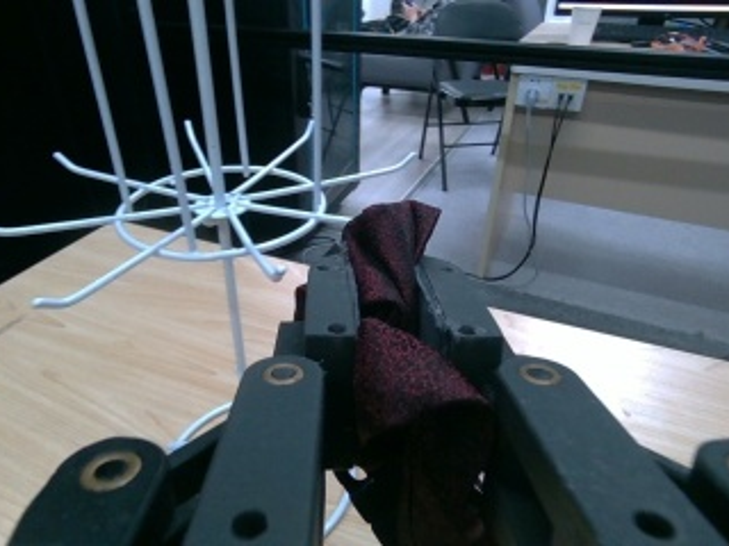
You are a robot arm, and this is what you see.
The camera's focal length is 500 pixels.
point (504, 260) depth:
71.2 in
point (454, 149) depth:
109.3 in
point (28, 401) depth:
15.4 in
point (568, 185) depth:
58.0 in
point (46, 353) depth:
17.3 in
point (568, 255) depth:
72.6 in
